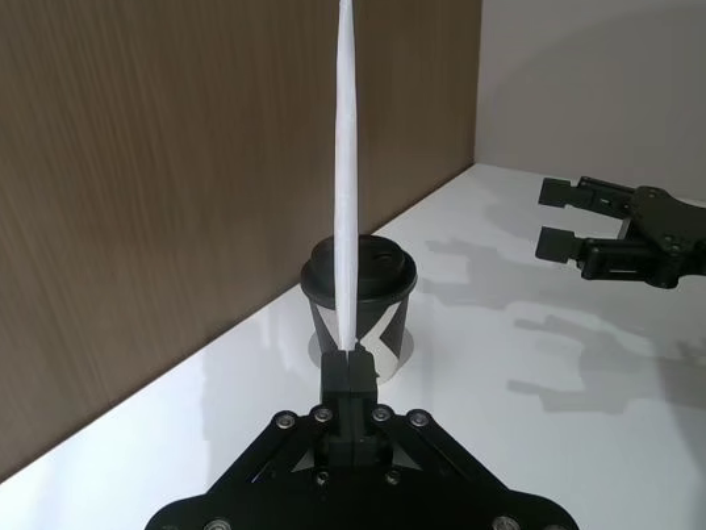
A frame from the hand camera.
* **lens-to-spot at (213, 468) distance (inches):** 14.4
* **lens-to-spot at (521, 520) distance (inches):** 4.6
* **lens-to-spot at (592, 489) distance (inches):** 13.5
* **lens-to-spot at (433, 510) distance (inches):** 4.7
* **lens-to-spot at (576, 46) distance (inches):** 28.6
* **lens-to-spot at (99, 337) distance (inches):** 15.5
